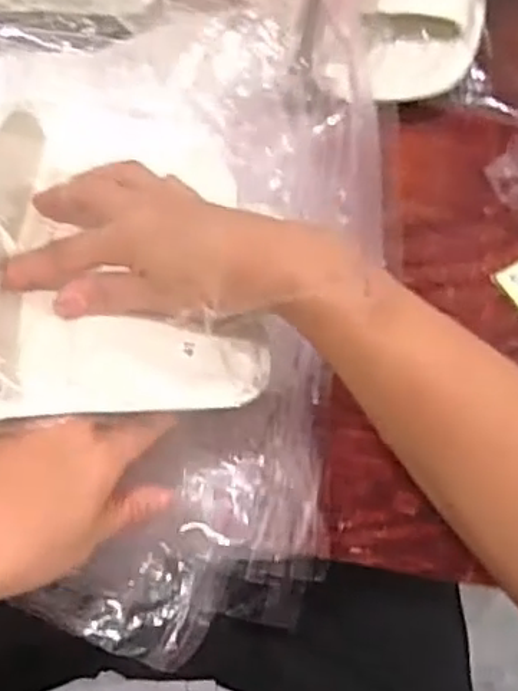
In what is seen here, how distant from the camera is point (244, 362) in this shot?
42.1 cm

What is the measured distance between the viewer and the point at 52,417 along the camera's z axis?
1.254ft

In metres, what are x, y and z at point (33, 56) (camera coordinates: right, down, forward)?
(-0.148, -0.187, 0.518)

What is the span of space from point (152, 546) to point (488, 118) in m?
0.355

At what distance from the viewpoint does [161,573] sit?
0.428 meters

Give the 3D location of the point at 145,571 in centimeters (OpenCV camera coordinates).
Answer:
(-6.2, 12.2, 42.6)

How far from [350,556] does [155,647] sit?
12.5 cm

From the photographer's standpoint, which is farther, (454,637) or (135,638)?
(454,637)

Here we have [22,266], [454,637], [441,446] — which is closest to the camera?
[441,446]

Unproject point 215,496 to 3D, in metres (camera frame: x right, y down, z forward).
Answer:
(-0.026, 0.086, 0.455)

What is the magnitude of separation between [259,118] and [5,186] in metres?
0.170

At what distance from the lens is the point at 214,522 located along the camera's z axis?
17.78 inches

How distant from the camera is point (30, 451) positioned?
0.365m

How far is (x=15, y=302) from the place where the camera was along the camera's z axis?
0.433 m

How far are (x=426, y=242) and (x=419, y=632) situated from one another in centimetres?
27.7

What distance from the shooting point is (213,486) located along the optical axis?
1.494ft

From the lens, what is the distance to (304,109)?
0.539 metres

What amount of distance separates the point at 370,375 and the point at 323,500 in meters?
0.114

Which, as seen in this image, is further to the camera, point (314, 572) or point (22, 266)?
point (314, 572)

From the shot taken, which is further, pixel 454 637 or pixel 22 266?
pixel 454 637

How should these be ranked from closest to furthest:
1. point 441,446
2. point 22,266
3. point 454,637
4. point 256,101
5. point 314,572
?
1. point 441,446
2. point 22,266
3. point 314,572
4. point 256,101
5. point 454,637

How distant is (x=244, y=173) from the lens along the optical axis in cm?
51.6

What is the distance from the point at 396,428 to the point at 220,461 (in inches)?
4.55
